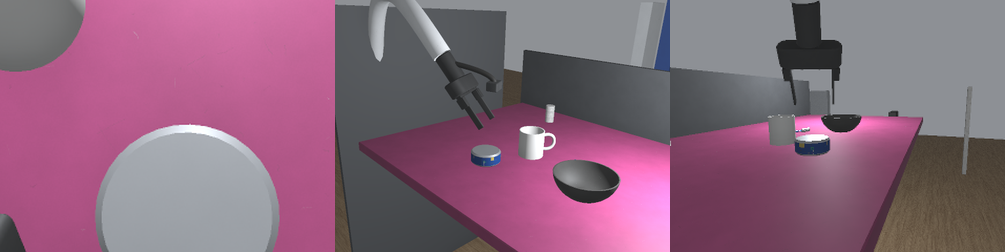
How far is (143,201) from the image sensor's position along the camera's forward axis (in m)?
0.174

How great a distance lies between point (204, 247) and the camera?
16.9 cm

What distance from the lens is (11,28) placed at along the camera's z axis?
0.178 m

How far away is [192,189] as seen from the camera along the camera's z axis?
17.3cm

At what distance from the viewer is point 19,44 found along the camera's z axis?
0.192 m
